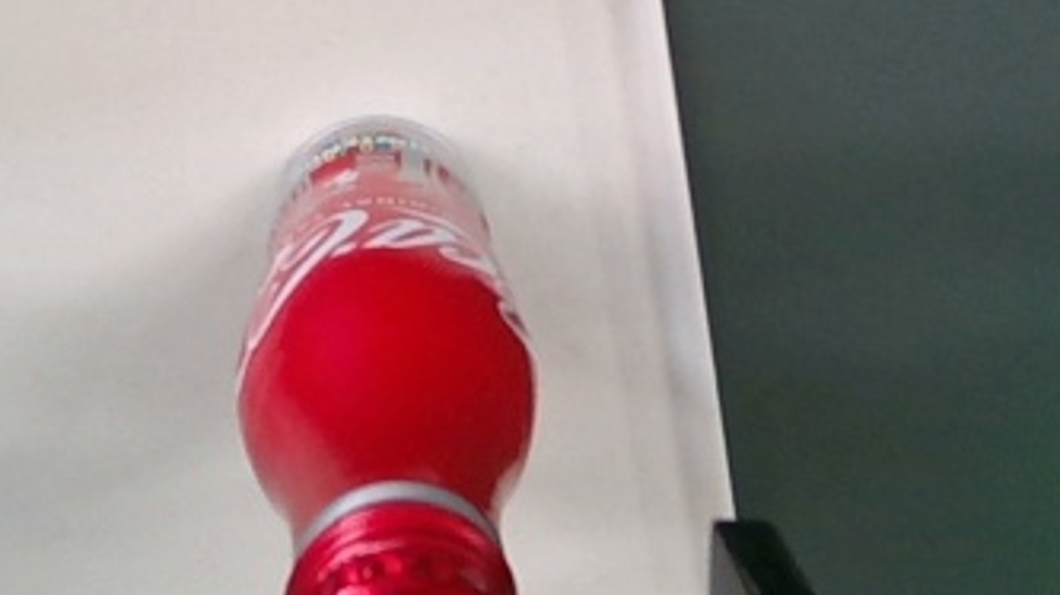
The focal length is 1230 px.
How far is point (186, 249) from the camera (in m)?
0.317
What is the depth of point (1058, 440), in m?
0.356
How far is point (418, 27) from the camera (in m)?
0.308
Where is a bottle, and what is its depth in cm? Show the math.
Position in the image: (386, 361)
Edges: (246, 448), (526, 448)
Span in pixels = 526 - 246 = 280 px
Actual span: about 4.4 cm
Depth = focal length * actual span / span in pixels = 1230 * 4.4 / 280 = 19.3 cm
